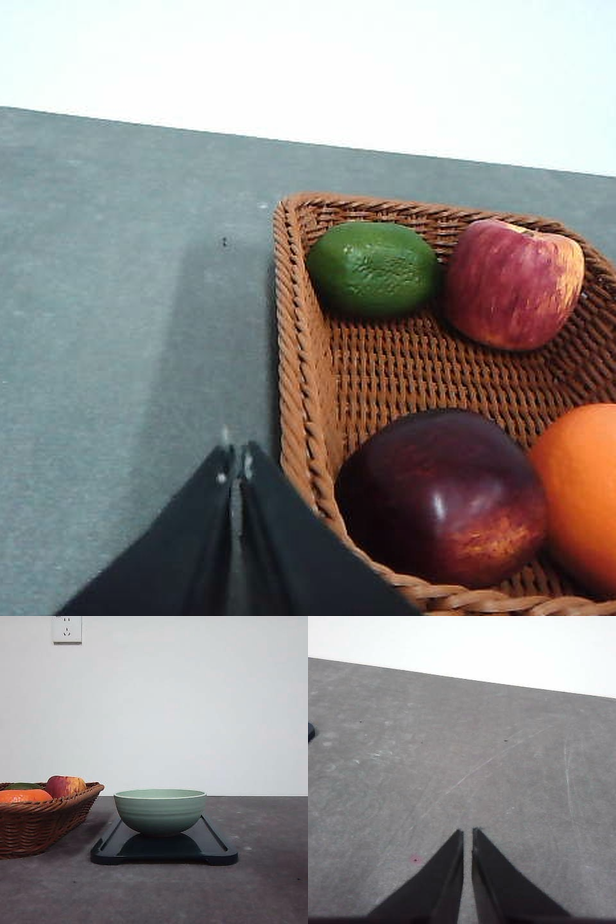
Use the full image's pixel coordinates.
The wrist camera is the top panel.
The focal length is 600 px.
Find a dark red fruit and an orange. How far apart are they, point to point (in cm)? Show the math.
Dark red fruit: pixel (444, 493), depth ≈ 19.0 cm
Orange: pixel (602, 493), depth ≈ 20.4 cm
Offset across the image ≈ 5.8 cm
Depth offset = 20.4 − 19.0 = 1.4 cm
Straight-line distance = √(offset across the image² + depth offset²) = √(5.8² + 1.4²) = 6.0 cm
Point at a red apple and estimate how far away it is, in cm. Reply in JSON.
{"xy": [512, 282], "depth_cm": 32.1}
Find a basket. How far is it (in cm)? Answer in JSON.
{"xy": [298, 358], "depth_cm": 24.6}
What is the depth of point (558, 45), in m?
0.666
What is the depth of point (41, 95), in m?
0.703
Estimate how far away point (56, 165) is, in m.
0.574
